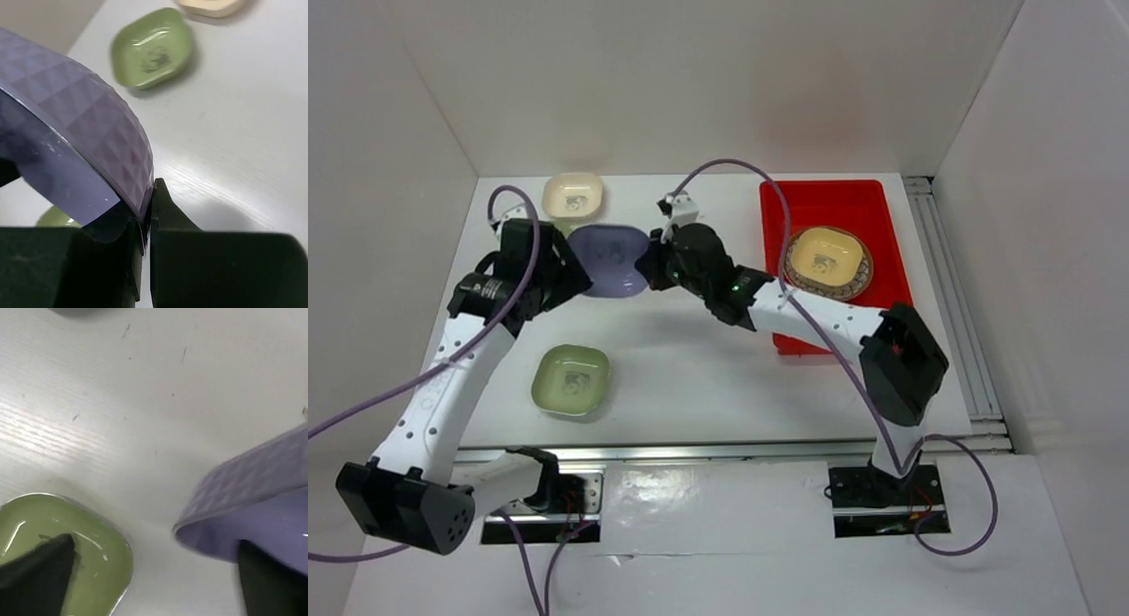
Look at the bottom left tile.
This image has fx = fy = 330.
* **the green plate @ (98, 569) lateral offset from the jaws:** 0.069 meters to the left
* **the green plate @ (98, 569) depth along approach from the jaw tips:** 0.091 meters
